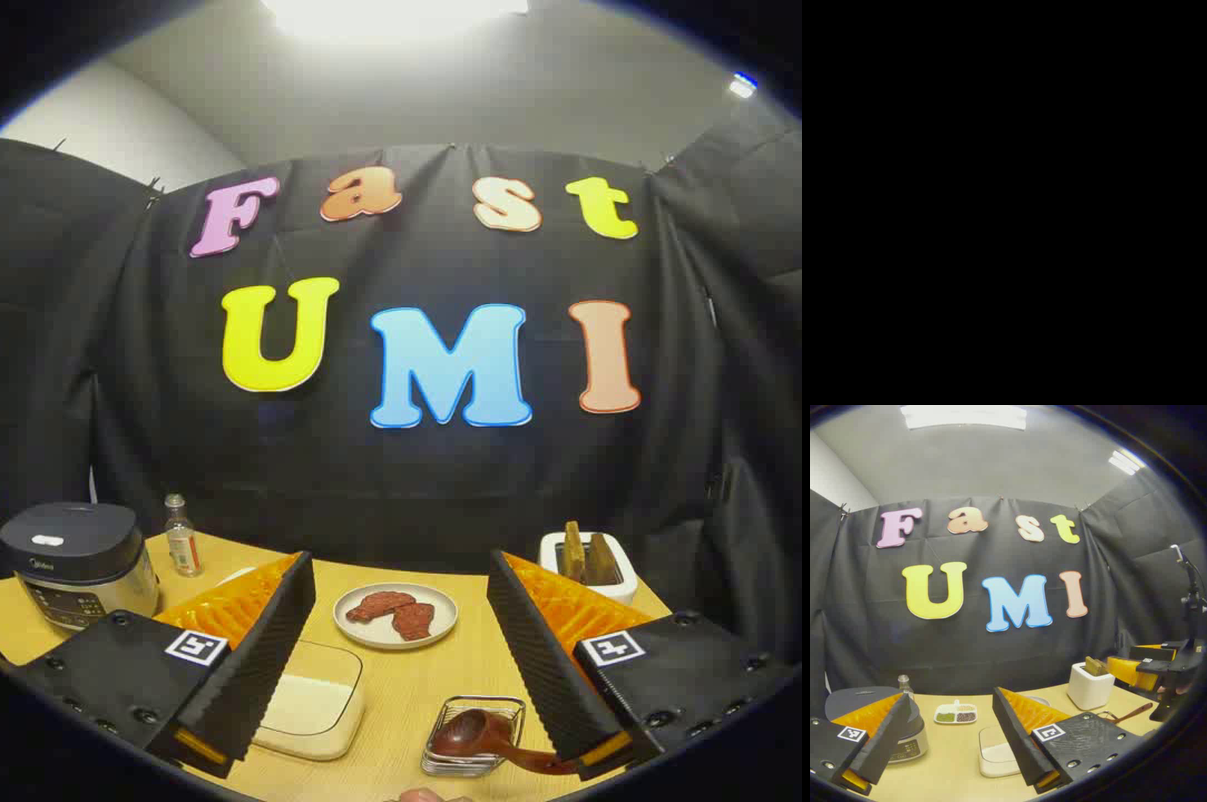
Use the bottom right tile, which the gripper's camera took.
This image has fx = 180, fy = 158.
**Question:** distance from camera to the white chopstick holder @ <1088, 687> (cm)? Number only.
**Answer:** 56.1

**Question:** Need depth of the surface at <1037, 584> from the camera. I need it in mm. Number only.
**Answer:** 1017

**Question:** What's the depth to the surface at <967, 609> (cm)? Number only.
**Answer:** 88.9

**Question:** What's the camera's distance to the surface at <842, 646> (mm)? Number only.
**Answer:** 614

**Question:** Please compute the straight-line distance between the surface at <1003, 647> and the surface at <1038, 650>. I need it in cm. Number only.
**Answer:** 21.5

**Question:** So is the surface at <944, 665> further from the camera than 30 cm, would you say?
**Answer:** yes

